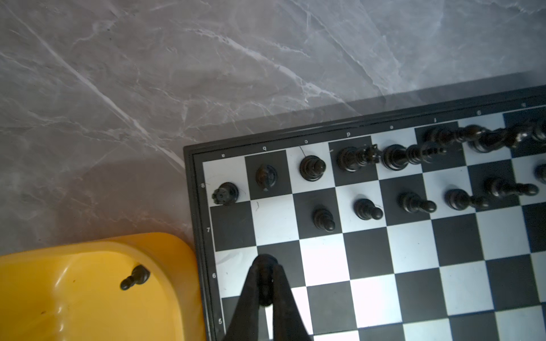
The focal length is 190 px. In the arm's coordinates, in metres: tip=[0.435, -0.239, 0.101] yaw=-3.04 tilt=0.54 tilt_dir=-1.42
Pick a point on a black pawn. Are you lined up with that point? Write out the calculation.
Black pawn: pixel (266, 292)
Where the gripper would land: (267, 238)
Gap right in the image: about 0.001 m
Gap up in the image: about 0.000 m
Image right, in the arm's axes = (cos(yaw), sin(yaw)) = (cos(-3.04), sin(-3.04)) = (-0.995, -0.101)
Image up, in the arm's axes = (-sin(yaw), cos(yaw)) = (0.101, -0.995)
Move = gap right * image right + gap up * image up = 0.001 * (-0.995, -0.101) + 0.000 * (0.101, -0.995) = (-0.001, 0.000) m
Goal = tip + move = (0.435, -0.239) + (-0.001, 0.000) = (0.434, -0.239) m
Distance to move = sqrt((-0.001)^2 + 0.000^2) = 0.001 m
Lined up (within 0.02 m)? 0.001 < 0.02, so yes
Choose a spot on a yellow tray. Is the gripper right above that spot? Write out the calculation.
Yellow tray: pixel (74, 295)
Where the gripper would land: (267, 238)
Gap right in the image: about -0.185 m
Gap up in the image: about -0.056 m
Image right, in the arm's axes = (cos(yaw), sin(yaw)) = (cos(-3.04), sin(-3.04)) = (-0.995, -0.101)
Image up, in the arm's axes = (-sin(yaw), cos(yaw)) = (0.101, -0.995)
Move = gap right * image right + gap up * image up = -0.185 * (-0.995, -0.101) + (-0.056) * (0.101, -0.995) = (0.178, 0.074) m
Goal = tip + move = (0.435, -0.239) + (0.178, 0.074) = (0.613, -0.165) m
Distance to move = sqrt(0.178^2 + 0.074^2) = 0.193 m
Lined up (within 0.02 m)? 0.193 >= 0.02, so no
